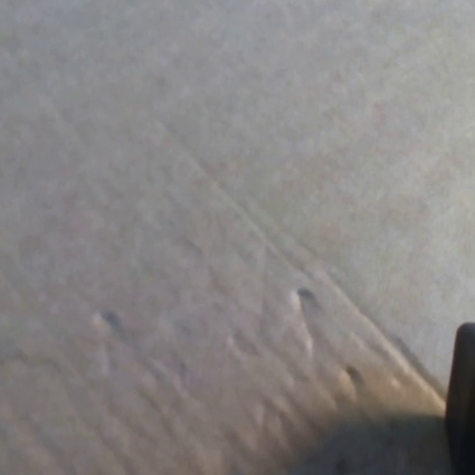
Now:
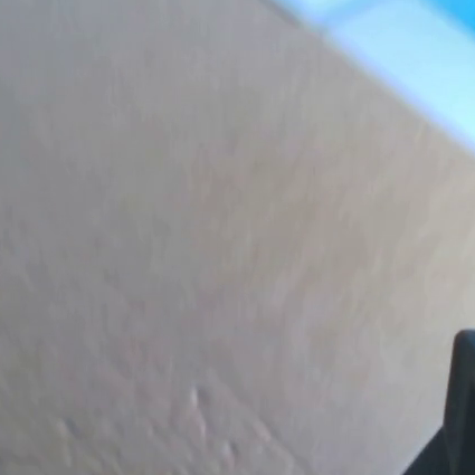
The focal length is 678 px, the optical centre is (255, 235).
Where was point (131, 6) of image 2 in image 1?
out of view
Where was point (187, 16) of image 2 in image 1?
out of view
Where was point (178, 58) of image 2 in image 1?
out of view
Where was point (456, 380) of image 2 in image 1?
on the gripper
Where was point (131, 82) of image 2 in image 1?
out of view
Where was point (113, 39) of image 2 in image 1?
out of view
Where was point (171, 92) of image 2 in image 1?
out of view
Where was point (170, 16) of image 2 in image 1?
out of view
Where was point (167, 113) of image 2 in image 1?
out of view
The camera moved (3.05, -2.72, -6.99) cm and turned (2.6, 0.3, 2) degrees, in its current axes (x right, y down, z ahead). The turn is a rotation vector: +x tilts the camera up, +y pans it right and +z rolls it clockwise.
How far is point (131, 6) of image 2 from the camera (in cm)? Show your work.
Match in image 1: out of view, so can't triangulate
Estimated depth ≈ 31.6 cm
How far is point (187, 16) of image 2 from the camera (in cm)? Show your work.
Match in image 1: out of view, so can't triangulate
Estimated depth ≈ 31.5 cm
